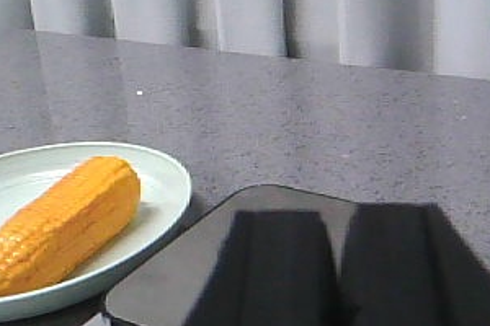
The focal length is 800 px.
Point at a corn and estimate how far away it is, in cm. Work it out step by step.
Position in the image: (53, 235)
Opposite edges: (28, 204), (78, 264)
Size in pixels = √((78 - 28)² + (264 - 204)²) = 78 px
Actual size ≈ 4.6 cm
Depth = focal length · actual size / size in pixels = 800 · 4.6 / 78 = 47.2 cm
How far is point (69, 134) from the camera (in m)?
0.693
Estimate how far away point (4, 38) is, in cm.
100.3
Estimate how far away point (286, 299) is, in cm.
8.7
